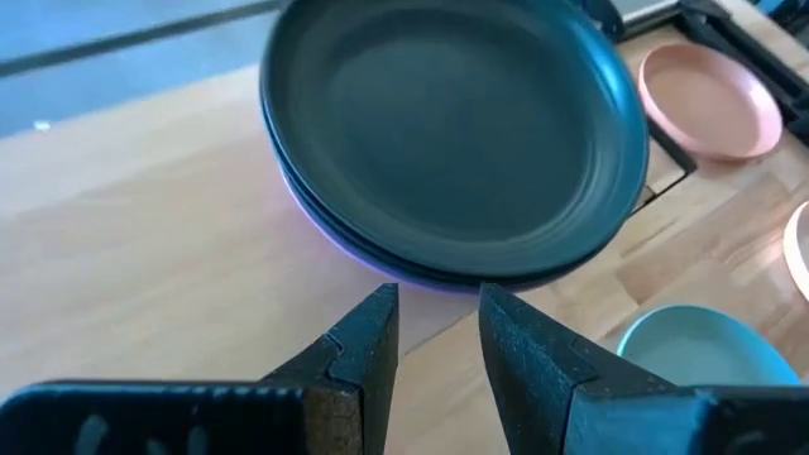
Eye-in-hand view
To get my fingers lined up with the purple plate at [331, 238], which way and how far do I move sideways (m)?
Something like 0.043 m to the left.
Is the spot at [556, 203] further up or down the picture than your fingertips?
The spot at [556, 203] is further up in the picture.
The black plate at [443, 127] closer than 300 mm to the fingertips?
yes
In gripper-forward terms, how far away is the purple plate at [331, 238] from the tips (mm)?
I'd say 71 mm.
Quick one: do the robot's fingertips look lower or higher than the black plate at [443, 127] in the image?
The robot's fingertips are lower in the image.
